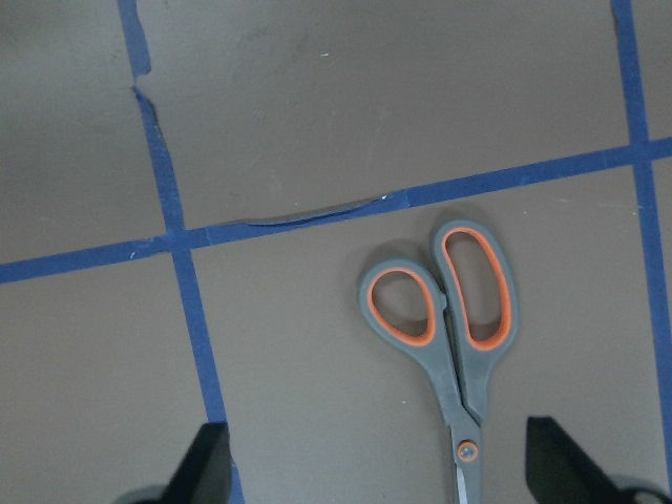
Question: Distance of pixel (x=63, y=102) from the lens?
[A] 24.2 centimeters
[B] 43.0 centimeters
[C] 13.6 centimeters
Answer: [A]

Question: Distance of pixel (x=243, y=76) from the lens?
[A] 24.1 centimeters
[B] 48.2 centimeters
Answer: [A]

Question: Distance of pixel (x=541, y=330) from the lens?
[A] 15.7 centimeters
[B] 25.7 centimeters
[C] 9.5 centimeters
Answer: [B]

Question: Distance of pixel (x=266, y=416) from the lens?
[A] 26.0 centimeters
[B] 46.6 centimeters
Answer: [A]

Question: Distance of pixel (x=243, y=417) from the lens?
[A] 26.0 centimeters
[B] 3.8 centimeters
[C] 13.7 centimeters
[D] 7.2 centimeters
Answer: [A]

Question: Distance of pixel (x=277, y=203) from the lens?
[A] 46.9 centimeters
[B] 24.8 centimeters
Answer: [B]

